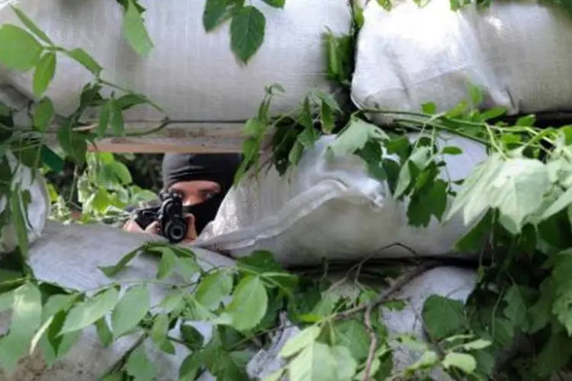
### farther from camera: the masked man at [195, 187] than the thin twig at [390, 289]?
yep

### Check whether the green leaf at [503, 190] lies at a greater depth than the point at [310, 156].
nope

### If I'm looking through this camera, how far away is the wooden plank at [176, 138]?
282 cm

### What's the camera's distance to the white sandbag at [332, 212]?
265 cm

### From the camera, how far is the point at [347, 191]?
258 cm

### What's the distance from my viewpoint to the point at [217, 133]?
276 cm

